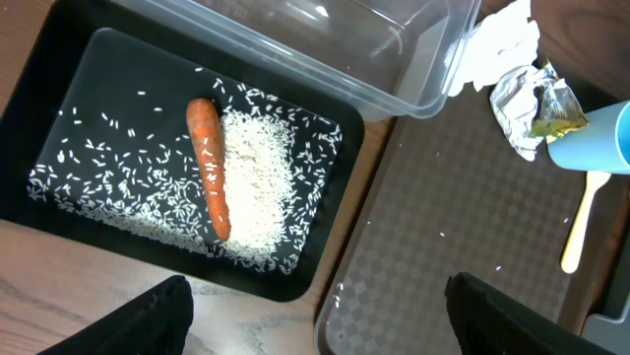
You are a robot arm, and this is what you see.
Between the black tray located at (x=128, y=80) and the cup, which object is the closer one to the gripper's fingertips?
The black tray
Taking the rice as the starting point, is the black tray located at (x=128, y=80) up or down in the frame?
Up
farther from the fingertips — the carrot or the wrapper?
The wrapper
